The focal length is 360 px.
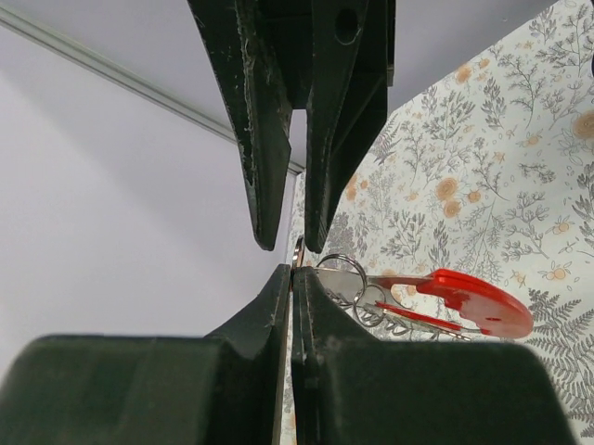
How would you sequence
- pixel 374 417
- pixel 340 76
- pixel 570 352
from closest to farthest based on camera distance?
pixel 374 417
pixel 340 76
pixel 570 352

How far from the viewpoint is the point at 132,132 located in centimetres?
81.4

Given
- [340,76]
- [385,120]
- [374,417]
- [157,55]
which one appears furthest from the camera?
[157,55]

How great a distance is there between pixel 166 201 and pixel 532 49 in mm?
742

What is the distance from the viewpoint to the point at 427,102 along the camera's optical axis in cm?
69.8

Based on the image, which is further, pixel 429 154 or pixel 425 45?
pixel 425 45

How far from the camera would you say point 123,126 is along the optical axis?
2.643 feet

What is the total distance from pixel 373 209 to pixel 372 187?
52 mm

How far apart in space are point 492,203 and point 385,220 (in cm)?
20.3

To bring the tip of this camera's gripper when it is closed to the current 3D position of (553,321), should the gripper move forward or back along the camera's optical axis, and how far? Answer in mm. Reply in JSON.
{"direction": "forward", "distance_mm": 253}

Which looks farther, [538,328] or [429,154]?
[429,154]

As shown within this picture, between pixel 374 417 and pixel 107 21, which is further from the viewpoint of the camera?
pixel 107 21

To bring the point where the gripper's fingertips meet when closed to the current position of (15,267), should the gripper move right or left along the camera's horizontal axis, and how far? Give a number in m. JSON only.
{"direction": "left", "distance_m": 0.485}

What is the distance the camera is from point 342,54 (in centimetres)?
11.5

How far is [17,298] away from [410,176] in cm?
71.8

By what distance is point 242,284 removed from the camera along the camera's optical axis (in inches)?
34.25

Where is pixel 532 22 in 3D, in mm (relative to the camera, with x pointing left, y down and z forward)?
(-369, -324, 564)

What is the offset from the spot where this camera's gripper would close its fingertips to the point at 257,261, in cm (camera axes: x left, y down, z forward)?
(10.1, 6.9, 76.4)

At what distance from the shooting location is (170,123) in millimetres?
878

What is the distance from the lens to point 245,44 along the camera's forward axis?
122mm

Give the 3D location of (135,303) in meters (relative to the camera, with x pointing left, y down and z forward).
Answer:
(0.324, 0.151, 0.711)

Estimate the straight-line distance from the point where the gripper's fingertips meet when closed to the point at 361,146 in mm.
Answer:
64

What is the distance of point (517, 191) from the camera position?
490mm

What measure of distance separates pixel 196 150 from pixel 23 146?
35.1 centimetres

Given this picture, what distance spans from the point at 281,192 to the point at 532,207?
17.21 inches

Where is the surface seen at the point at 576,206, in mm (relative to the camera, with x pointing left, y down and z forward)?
(-330, -25, 423)

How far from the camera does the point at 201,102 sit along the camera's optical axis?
88.7 cm
